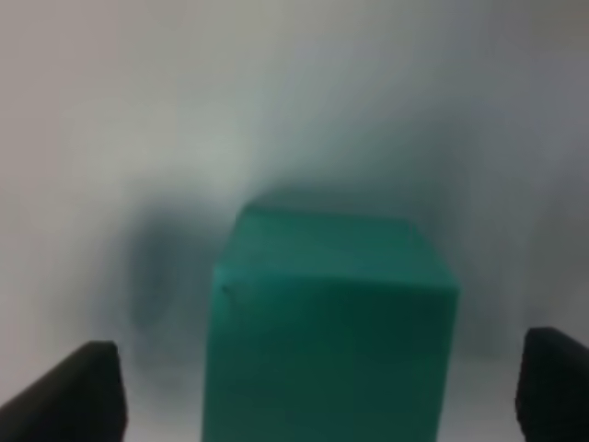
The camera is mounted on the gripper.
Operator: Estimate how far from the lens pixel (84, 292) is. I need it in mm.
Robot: 136 mm.
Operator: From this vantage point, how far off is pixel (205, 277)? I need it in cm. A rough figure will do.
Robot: 14 cm.
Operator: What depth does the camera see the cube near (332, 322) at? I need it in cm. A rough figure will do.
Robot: 10 cm.
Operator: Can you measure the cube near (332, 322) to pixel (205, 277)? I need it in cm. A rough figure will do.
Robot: 5 cm.
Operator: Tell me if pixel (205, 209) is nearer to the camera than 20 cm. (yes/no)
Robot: Yes.
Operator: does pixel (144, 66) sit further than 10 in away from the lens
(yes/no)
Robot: No.
